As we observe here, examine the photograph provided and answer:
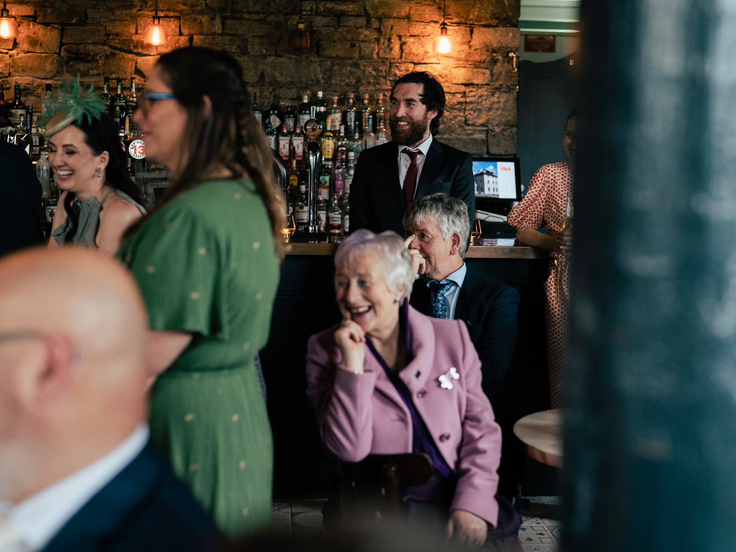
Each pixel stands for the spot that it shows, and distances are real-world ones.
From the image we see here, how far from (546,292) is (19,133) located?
3918 millimetres

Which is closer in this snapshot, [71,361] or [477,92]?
[71,361]

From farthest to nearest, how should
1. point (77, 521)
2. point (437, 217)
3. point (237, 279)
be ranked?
point (437, 217), point (237, 279), point (77, 521)

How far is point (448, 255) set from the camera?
95.6 inches

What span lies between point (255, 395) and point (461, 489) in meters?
0.62

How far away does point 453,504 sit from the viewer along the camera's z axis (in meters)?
1.66

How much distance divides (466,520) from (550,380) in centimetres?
141

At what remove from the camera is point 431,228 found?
2397mm

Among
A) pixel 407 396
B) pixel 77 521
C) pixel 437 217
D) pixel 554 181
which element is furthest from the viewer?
pixel 554 181

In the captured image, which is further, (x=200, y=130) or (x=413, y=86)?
(x=413, y=86)

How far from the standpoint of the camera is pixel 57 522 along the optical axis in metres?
0.73

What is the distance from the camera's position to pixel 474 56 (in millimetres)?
5496

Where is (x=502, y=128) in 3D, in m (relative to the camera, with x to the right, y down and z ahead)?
(1.11, -1.22, 5.62)

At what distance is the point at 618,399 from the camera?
425 millimetres

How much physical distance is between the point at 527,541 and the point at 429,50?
4.01 metres

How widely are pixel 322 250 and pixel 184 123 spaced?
1605 mm

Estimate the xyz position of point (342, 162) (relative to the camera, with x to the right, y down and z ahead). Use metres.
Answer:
(-0.18, -0.80, 4.86)

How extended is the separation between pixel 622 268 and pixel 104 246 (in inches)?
70.0

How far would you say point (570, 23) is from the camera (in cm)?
580

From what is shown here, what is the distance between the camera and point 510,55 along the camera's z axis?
5545 mm

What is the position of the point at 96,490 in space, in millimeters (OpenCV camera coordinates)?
(-291, 230, 738)

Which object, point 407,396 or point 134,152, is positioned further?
point 134,152

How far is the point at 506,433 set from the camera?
8.67 feet
